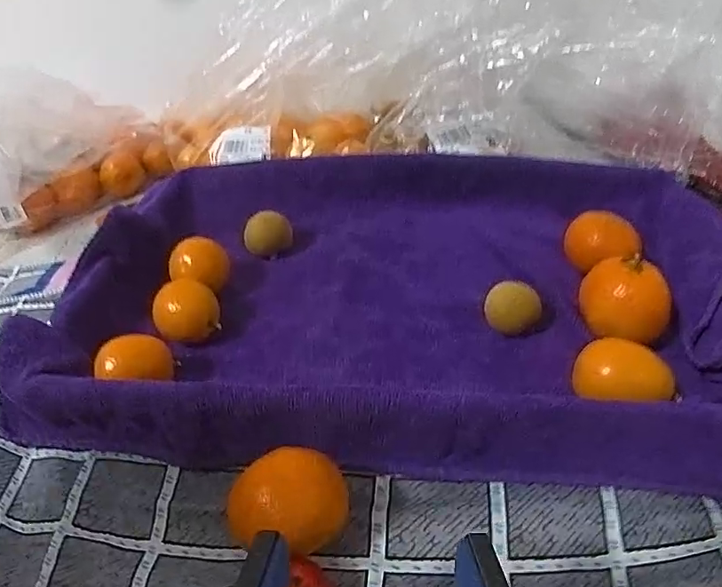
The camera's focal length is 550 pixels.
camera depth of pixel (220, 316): 10.9 inches
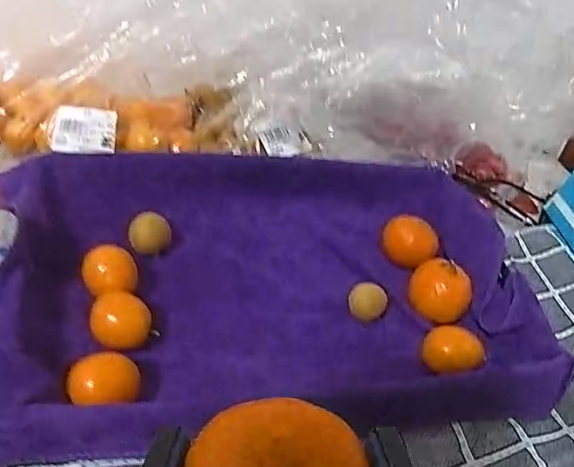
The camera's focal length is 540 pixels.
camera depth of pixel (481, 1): 12.4 inches
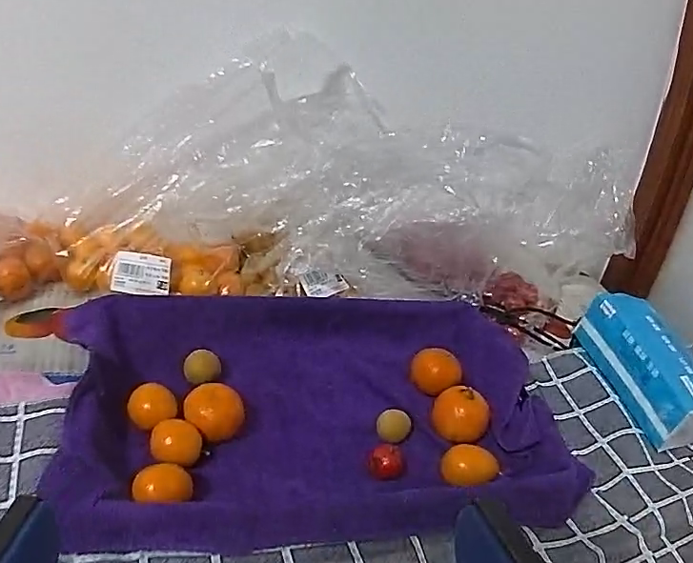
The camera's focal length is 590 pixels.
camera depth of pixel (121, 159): 18.5 inches
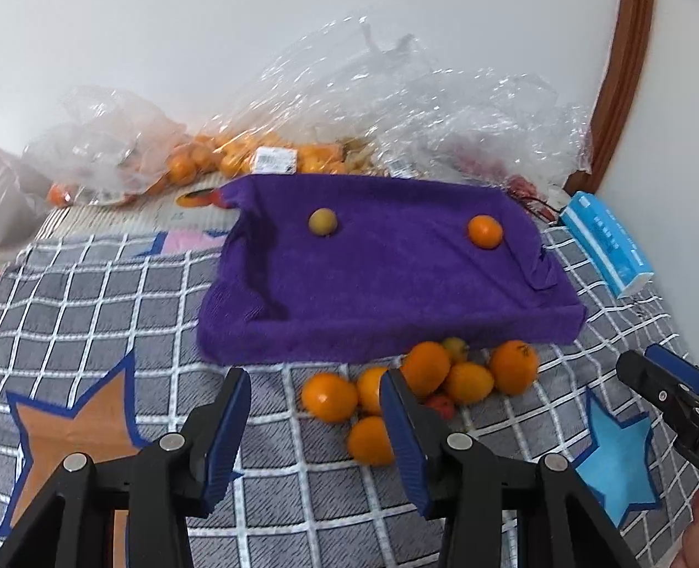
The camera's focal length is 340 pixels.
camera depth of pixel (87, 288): 9.9 inches
